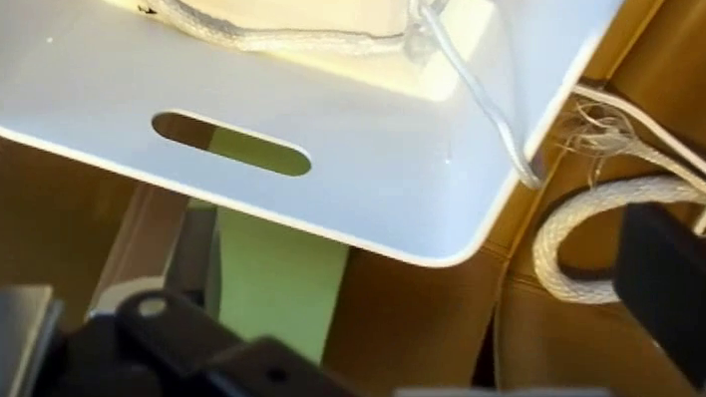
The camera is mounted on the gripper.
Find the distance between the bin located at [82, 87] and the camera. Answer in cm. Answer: I'd estimate 39 centimeters.
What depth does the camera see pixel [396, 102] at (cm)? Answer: It's roughly 44 centimeters from the lens.
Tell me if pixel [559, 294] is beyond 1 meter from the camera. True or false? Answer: False.
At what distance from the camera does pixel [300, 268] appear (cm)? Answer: About 47 centimeters.
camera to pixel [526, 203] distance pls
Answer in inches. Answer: Close to 22 inches.
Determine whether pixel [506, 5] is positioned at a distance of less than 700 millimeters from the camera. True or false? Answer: True.
